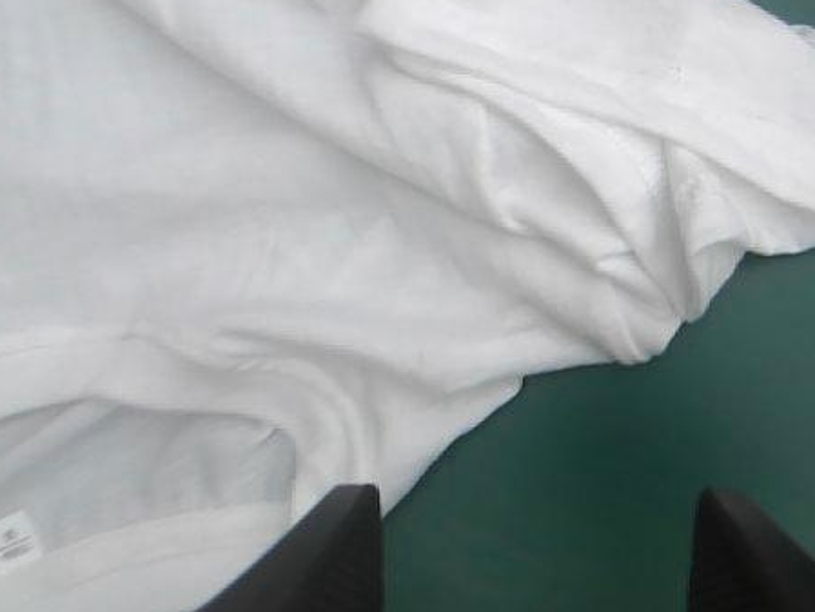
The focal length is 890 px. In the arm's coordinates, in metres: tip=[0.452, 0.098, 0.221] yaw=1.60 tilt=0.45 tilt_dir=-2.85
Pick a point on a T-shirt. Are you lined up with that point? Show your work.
T-shirt: at (300, 184)
Where the gripper would land: (584, 463)
Error right in the picture: about -0.085 m
Error up in the picture: about 0.079 m
Picture right, in the arm's axes = (cos(yaw), sin(yaw)) = (cos(1.60), sin(1.60)) = (-0.029, 1.000)
Picture up, in the arm's axes = (-sin(yaw), cos(yaw)) = (-1.000, -0.029)
Move = error right * picture right + error up * picture up = -0.085 * (-0.029, 1.000) + 0.079 * (-1.000, -0.029) = (-0.077, -0.087) m
New position = tip + move = (0.452, 0.098) + (-0.077, -0.087) = (0.375, 0.011) m
Distance to move = sqrt((-0.077)^2 + (-0.087)^2) = 0.116 m
Lined up (within 0.02 m)? 0.116 >= 0.02, so no
